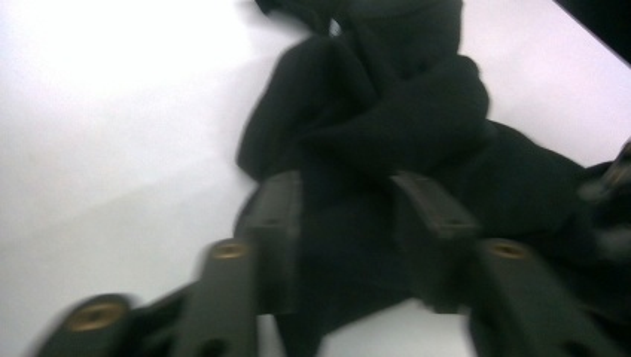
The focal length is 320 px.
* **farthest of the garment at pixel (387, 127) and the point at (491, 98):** the point at (491, 98)
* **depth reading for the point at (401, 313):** 17.4 centimeters
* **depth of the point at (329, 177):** 16.7 centimeters
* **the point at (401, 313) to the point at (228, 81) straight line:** 17.4 centimeters
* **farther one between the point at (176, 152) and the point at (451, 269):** the point at (176, 152)
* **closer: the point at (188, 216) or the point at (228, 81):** the point at (188, 216)
